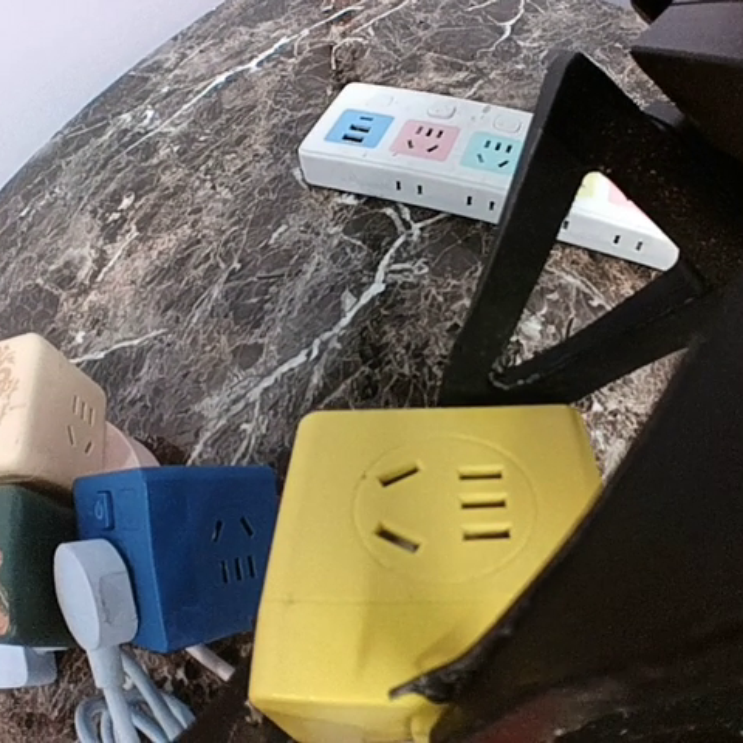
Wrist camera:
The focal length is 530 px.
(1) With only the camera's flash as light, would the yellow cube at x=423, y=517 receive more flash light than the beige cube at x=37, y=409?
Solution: Yes
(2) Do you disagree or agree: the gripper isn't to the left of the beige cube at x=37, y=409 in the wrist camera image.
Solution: Agree
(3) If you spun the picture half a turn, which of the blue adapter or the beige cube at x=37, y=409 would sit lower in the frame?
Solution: The beige cube
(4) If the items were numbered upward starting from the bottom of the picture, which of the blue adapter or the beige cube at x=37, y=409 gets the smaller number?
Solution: The blue adapter
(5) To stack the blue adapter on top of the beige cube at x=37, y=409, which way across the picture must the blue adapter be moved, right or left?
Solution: Left
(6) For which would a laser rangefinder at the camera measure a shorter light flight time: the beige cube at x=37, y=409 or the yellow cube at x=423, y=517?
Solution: The yellow cube
